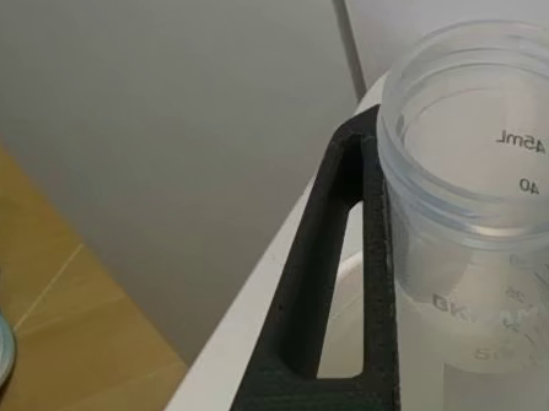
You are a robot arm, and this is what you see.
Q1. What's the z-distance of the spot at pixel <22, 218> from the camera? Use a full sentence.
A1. The distance between the lens and the spot at pixel <22, 218> is 54.1 inches.

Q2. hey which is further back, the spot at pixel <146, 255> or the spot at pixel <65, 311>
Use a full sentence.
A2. Between the spot at pixel <65, 311> and the spot at pixel <146, 255>, the one that lies farther from the camera is the spot at pixel <65, 311>.

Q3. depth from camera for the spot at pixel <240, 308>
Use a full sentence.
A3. The spot at pixel <240, 308> appears at a camera distance of 11.1 inches.

